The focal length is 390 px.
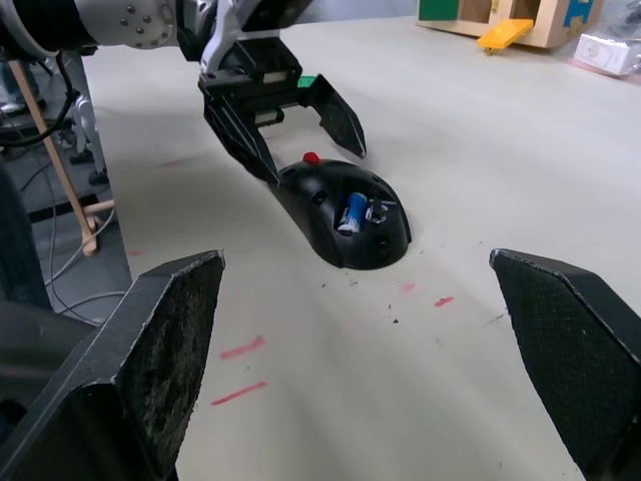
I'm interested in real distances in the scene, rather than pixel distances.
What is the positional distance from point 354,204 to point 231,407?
12.6cm

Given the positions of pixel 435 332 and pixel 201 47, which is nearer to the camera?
pixel 435 332

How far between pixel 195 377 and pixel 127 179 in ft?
0.86

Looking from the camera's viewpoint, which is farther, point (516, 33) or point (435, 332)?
point (516, 33)

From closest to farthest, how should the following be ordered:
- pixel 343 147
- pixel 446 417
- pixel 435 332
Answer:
pixel 446 417 < pixel 435 332 < pixel 343 147

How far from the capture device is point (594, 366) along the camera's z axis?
0.214 ft

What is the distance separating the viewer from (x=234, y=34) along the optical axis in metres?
0.26

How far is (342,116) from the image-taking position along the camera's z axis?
30.7 cm

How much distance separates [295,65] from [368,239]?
0.468 ft

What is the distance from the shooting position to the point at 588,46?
1.723 feet

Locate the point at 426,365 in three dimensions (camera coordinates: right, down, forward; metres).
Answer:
(0.047, 0.055, 0.170)

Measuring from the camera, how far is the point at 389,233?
0.732 feet

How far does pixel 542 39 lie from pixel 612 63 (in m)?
0.10

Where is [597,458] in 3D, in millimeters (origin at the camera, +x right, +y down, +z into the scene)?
(47, 37, 65)

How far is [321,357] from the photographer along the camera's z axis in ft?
0.57

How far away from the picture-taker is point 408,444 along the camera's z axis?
14.3cm

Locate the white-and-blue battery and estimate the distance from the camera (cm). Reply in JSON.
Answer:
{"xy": [352, 212], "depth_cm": 22.7}

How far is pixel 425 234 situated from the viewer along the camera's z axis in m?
0.25
